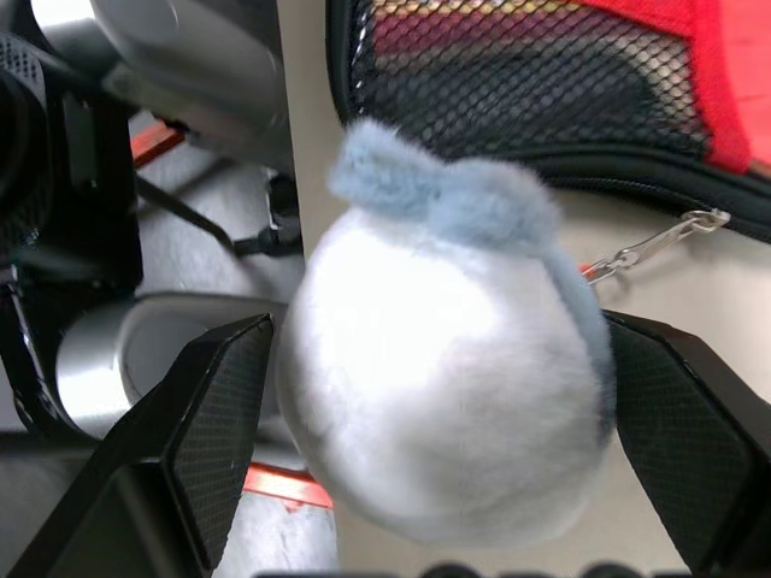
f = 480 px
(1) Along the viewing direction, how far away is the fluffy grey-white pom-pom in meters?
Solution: 0.078 m
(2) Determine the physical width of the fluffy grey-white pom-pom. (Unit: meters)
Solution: 0.063 m
